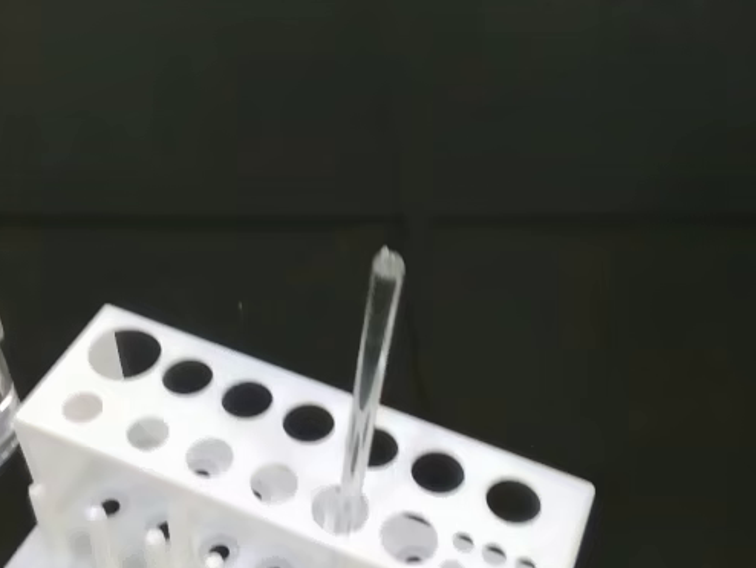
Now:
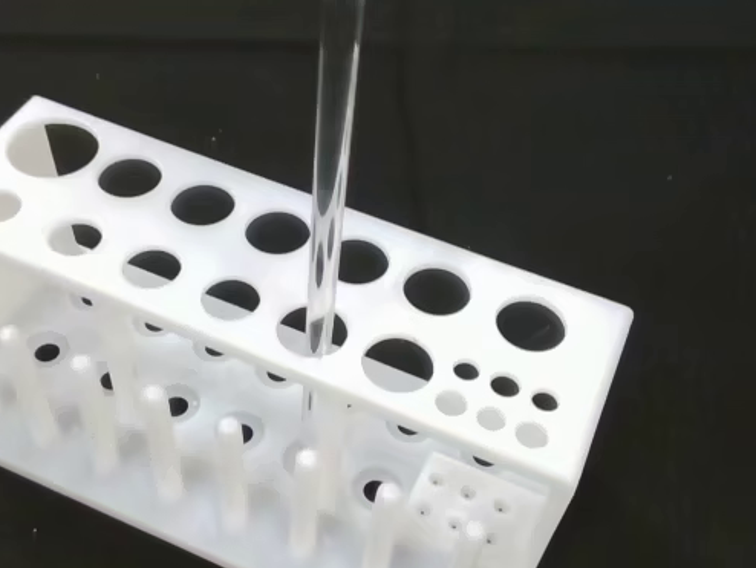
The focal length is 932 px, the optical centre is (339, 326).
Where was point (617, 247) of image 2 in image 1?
[586, 399]
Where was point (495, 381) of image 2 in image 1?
[486, 551]
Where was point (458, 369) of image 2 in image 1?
[456, 541]
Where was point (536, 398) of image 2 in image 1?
[519, 565]
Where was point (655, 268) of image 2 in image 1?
[619, 418]
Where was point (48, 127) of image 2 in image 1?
[118, 333]
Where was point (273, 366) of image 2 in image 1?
[310, 540]
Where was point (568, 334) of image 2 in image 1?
[543, 510]
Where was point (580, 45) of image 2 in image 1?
[551, 210]
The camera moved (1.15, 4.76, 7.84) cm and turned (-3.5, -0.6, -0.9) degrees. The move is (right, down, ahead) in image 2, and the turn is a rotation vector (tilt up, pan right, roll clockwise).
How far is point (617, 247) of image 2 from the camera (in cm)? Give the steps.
Match in image 1: (586, 399)
Lens distortion: small
Corrected for the turn = (586, 399) rotated by (3.5, 0.6, 0.9) degrees = (595, 346)
Disparity in y = 346 - 247 = 99 px
Pixels from centre = 346 - 326 = 20 px
Depth = (focal length · move down - pixels from centre · move ahead) / disparity = (932 · 4.76 - 20 · 7.84) / 99 = (4436.32 - 156.8) / 99 = 4279.52 / 99 = 43.2 cm
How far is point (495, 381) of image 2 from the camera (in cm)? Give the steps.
Match in image 1: (486, 551)
Lens distortion: small
Corrected for the turn = (486, 551) rotated by (3.5, 0.6, 0.9) degrees = (491, 494)
Disparity in y = 494 - 381 = 113 px
Pixels from centre = 494 - 326 = 168 px
Depth = (focal length · move down - pixels from centre · move ahead) / disparity = (932 · 4.76 - 168 · 7.84) / 113 = (4436.32 - 1317.12) / 113 = 3119.2 / 113 = 27.6 cm
